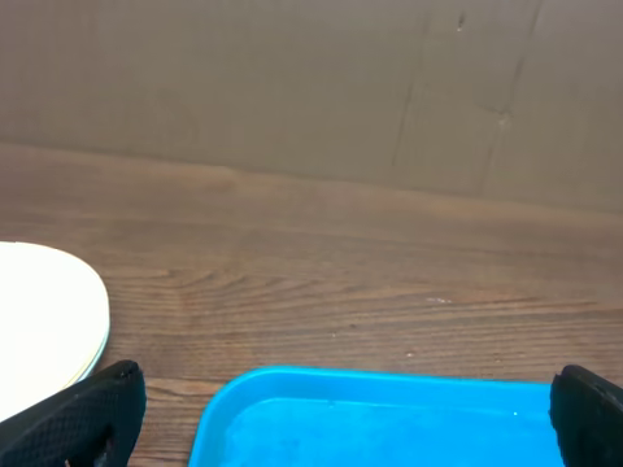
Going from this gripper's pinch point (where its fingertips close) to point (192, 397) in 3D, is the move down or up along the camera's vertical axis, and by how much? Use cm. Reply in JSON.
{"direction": "down", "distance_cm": 7.4}

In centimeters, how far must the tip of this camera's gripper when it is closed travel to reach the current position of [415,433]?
21.1

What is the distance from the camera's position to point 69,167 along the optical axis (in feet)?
1.803

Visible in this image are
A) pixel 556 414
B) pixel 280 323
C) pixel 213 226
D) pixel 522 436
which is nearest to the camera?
pixel 556 414

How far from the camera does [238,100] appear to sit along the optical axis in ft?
1.900

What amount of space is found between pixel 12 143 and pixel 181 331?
439mm

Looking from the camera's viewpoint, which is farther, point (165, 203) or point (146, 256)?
point (165, 203)

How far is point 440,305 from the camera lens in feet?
1.302

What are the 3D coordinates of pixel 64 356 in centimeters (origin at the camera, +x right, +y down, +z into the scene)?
(-15.4, 7.7, 27.7)

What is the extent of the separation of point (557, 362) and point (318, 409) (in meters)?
0.218

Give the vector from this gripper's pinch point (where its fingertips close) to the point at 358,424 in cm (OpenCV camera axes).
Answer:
(2.4, 9.1, 17.8)

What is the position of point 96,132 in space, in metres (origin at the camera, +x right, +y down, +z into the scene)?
(-0.291, -0.137, 0.599)

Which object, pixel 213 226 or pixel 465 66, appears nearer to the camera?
pixel 213 226

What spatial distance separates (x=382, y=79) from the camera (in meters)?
0.566

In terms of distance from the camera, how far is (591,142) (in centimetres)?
60.8

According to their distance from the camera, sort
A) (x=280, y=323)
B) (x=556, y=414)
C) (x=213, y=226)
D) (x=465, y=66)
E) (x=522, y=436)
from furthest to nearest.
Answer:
(x=465, y=66)
(x=213, y=226)
(x=280, y=323)
(x=522, y=436)
(x=556, y=414)

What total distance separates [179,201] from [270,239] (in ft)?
0.421

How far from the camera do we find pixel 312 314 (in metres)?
0.367

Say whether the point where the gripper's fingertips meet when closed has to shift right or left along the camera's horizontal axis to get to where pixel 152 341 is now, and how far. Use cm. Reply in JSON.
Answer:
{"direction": "left", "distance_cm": 12.4}

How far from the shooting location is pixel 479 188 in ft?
2.114

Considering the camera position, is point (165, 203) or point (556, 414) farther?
point (165, 203)

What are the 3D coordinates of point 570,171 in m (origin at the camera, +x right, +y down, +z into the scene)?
(0.410, -0.098, 0.631)

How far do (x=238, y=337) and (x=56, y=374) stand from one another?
11.8 cm

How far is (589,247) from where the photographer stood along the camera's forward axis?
0.539m

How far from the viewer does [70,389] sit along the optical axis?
0.080 m

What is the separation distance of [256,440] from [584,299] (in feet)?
1.246

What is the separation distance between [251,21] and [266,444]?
48.2cm
